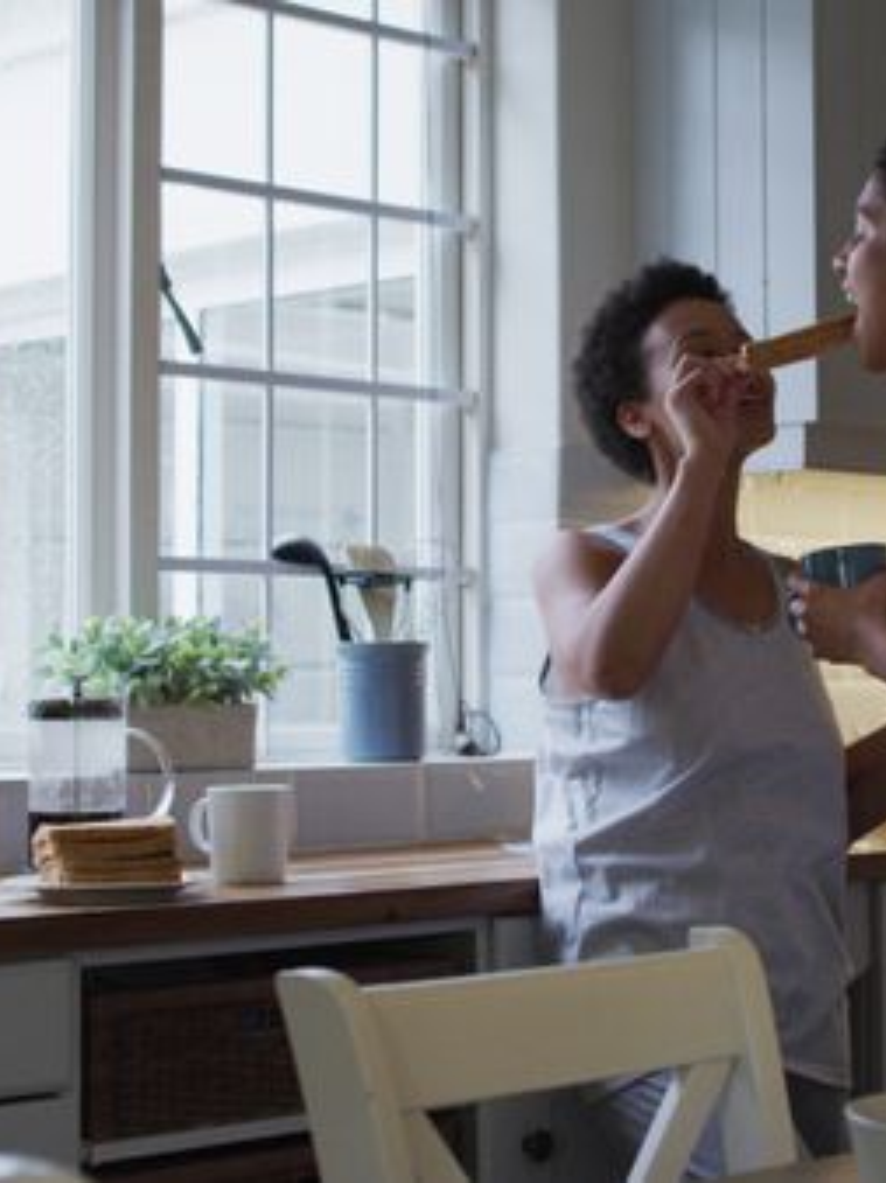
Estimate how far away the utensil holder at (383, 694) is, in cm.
362.9
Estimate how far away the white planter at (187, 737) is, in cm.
332.4
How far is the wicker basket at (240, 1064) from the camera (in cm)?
267.2
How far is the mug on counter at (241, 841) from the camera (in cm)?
284.2
